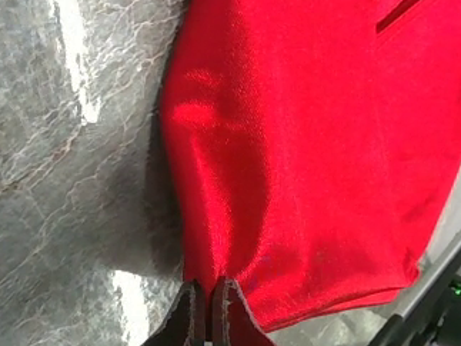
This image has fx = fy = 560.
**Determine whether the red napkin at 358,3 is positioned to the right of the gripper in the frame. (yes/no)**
Yes

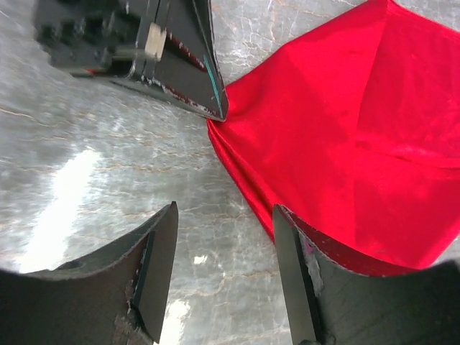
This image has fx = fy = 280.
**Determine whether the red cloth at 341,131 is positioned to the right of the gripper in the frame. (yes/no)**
Yes

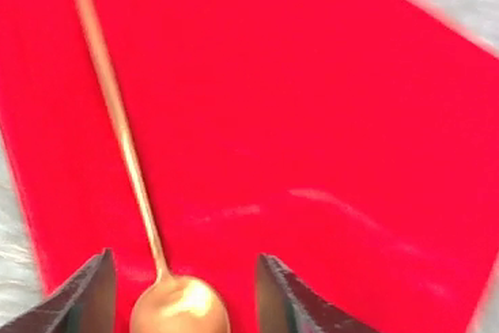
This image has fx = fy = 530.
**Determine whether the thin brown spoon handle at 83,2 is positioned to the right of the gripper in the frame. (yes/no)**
No

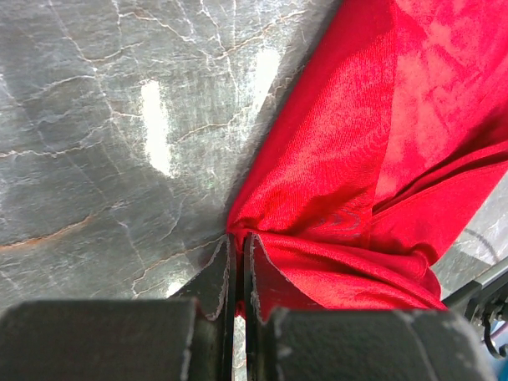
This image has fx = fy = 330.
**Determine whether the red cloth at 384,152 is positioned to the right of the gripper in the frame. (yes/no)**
Yes

